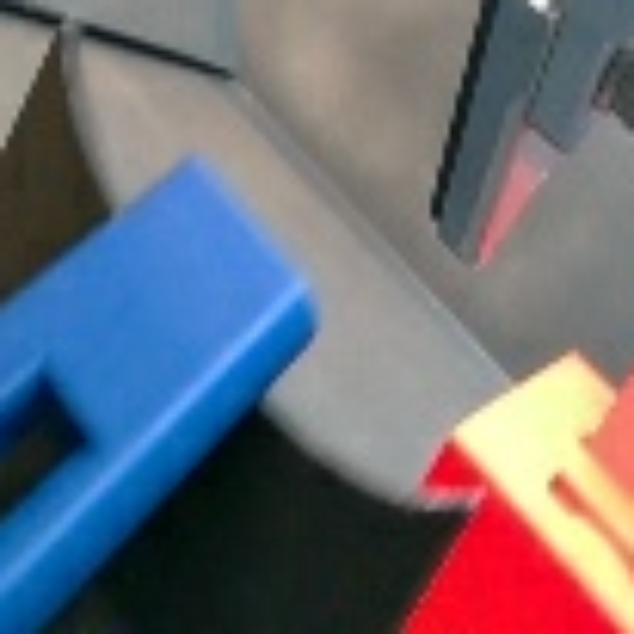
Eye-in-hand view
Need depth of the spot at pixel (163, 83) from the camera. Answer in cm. The camera is 54.8 centimetres from the spot at pixel (163, 83).
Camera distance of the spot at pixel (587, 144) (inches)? That's 23.7 inches.
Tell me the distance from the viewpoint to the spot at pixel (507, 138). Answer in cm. Estimated at 12.7 centimetres.
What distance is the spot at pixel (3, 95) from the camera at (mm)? 374 millimetres.
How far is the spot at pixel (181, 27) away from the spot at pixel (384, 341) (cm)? Looks like 21.2 centimetres.
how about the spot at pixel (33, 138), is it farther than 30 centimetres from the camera No.
